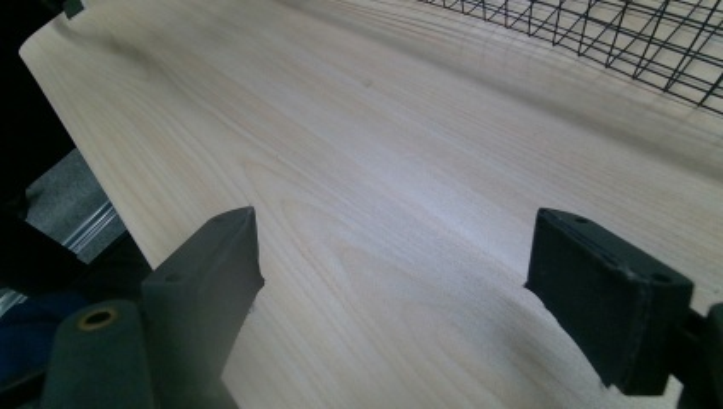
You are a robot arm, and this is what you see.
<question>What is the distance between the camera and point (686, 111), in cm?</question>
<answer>~15 cm</answer>
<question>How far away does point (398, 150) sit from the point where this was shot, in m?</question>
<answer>~0.18 m</answer>
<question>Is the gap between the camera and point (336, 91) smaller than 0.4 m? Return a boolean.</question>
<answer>true</answer>
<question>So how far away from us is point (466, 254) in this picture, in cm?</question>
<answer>~14 cm</answer>
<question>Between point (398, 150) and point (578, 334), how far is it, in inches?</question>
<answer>~5 in</answer>
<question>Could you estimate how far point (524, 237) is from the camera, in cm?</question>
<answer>~14 cm</answer>
